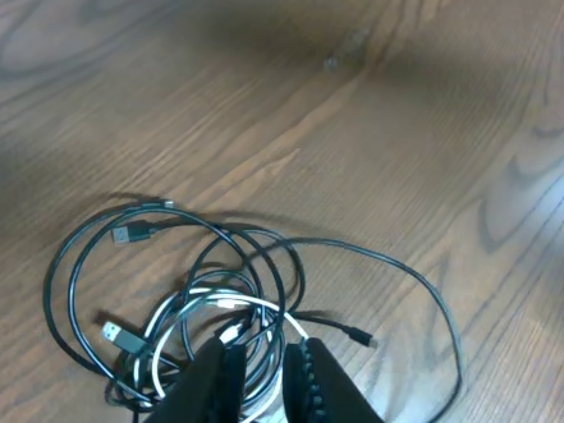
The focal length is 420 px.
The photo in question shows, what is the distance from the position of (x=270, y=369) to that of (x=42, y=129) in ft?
0.950

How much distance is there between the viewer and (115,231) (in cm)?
34.8

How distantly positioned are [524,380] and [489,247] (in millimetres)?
133

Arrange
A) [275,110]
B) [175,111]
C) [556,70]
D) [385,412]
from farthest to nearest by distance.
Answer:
[556,70] > [275,110] > [175,111] > [385,412]

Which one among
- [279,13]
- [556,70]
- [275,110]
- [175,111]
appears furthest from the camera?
[556,70]

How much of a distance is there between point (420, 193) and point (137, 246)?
0.944 feet

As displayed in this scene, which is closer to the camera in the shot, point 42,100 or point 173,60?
point 42,100

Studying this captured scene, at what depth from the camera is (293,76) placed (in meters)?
0.447

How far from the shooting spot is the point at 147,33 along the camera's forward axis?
41.7 cm

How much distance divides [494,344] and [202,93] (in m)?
0.380

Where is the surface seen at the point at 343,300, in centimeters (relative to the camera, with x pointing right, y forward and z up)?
(5.6, 38.5, -8.3)

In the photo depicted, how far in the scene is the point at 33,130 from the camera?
358mm

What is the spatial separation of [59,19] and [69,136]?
127 millimetres

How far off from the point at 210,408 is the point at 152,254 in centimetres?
29.8

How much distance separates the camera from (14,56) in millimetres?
374

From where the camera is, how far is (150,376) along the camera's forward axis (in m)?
0.320

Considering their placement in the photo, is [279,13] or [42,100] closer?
[42,100]

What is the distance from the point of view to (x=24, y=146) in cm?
35.2

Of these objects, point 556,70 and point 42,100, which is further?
point 556,70

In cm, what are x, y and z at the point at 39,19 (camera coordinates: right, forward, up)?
(-23.6, 39.1, 18.6)

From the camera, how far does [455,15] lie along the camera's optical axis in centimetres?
54.0

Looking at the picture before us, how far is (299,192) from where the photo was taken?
1.336 ft

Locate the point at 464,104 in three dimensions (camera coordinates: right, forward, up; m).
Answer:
(0.215, 0.497, 0.126)
